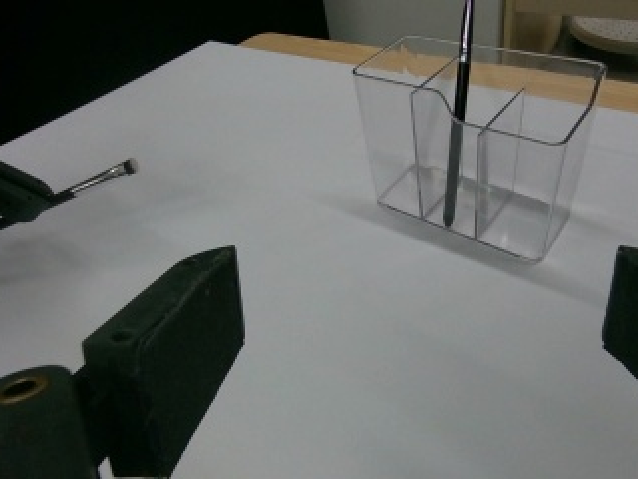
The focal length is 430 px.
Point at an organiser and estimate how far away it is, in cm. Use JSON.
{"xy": [481, 150], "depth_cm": 23.0}
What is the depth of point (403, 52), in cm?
28.2
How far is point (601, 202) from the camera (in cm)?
29.3
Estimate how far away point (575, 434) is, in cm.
19.1
